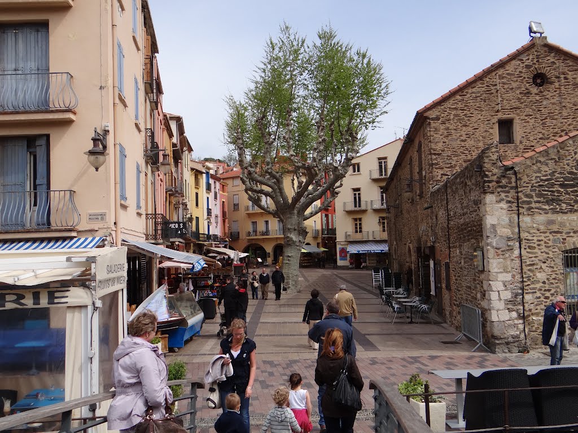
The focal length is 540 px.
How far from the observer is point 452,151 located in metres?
19.2

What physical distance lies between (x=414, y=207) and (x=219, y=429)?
20.2 meters

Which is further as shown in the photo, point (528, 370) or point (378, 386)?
point (528, 370)

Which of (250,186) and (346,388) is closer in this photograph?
(346,388)

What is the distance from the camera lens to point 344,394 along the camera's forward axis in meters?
5.38

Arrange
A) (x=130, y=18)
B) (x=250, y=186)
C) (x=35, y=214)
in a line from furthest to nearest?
(x=250, y=186)
(x=130, y=18)
(x=35, y=214)

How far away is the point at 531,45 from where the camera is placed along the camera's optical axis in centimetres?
1864

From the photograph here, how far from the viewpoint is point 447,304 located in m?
17.3

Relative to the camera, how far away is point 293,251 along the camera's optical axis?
2862 centimetres

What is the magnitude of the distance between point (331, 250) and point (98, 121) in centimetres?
5930

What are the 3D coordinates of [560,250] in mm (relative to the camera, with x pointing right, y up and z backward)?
(6489, -802, -12875)

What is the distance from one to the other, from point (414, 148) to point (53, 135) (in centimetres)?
1570

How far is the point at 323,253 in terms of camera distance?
68562 millimetres

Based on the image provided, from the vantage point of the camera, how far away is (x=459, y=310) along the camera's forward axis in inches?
623

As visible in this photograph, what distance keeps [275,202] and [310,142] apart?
539 cm

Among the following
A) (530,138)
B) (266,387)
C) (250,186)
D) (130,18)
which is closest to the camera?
(266,387)

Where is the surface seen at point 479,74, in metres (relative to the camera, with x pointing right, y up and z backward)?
(6.72, 5.01, -19.03)

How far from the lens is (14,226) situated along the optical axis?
11.6 metres

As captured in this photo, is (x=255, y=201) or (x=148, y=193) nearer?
(x=148, y=193)

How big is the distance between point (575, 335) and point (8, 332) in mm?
10188

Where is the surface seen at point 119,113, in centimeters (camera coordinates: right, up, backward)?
(-414, 252, -1320)

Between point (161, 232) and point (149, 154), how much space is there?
2.94 m

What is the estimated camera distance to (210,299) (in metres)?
18.9
